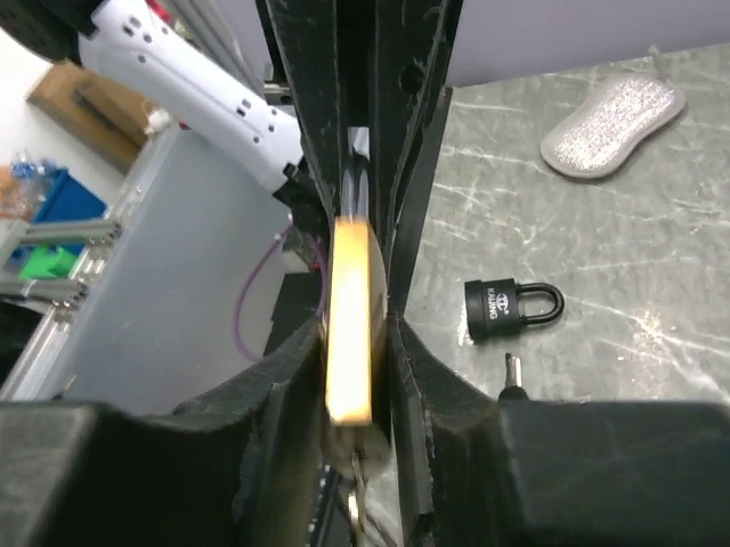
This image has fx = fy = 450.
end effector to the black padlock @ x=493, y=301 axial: 17 cm
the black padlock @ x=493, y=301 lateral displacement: 12 cm to the right
